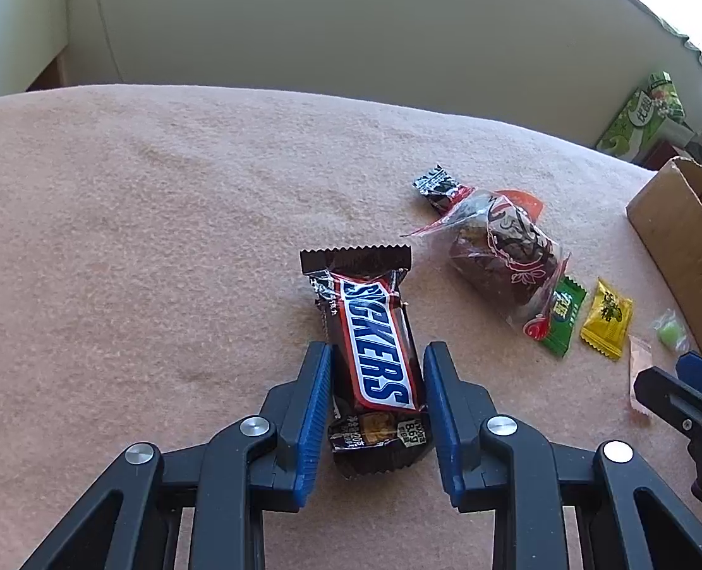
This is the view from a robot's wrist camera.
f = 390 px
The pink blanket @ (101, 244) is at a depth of 13.6 cm.
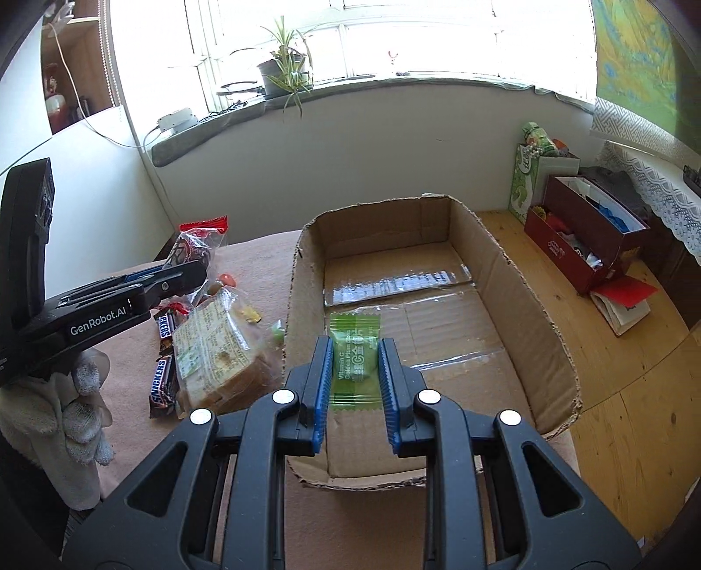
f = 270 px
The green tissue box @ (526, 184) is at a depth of 65.8 cm.
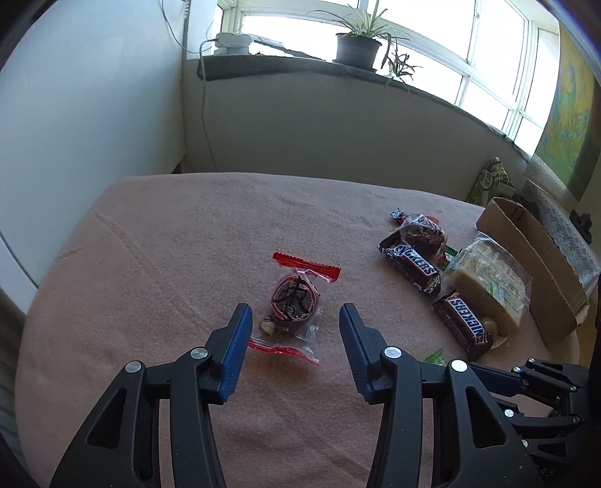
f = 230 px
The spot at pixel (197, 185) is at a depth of 28.3 cm.
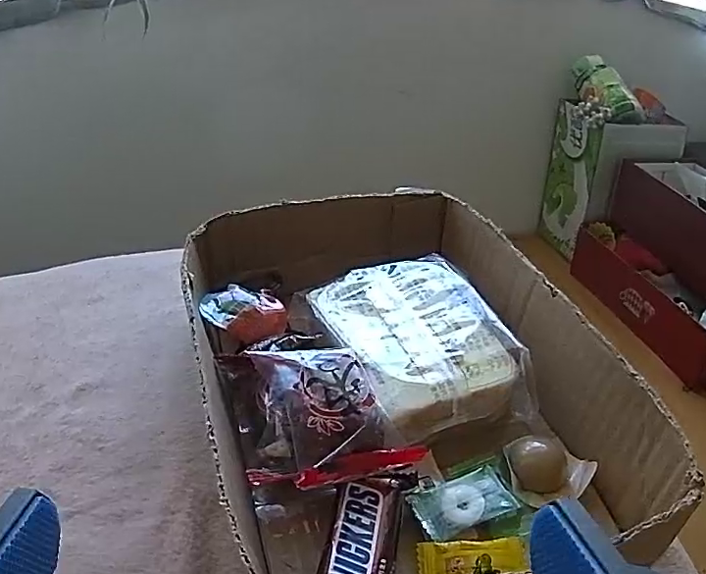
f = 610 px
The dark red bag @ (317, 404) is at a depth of 22.9 cm.
